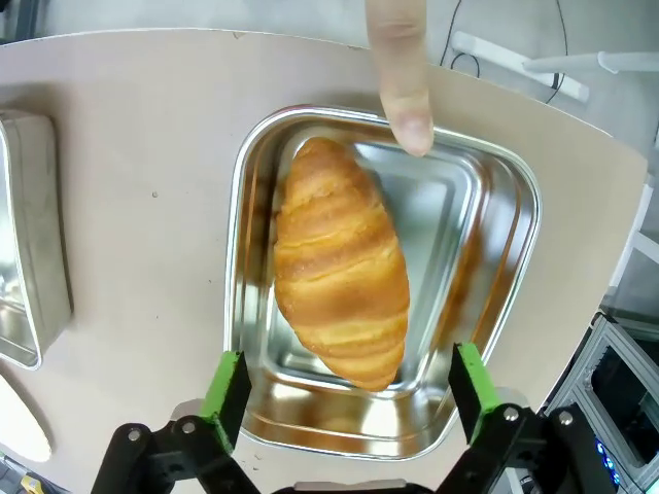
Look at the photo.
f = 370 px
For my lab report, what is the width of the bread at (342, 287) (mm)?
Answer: 62 mm
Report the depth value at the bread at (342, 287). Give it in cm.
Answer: 16.8 cm
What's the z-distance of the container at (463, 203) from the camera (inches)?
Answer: 7.7 in
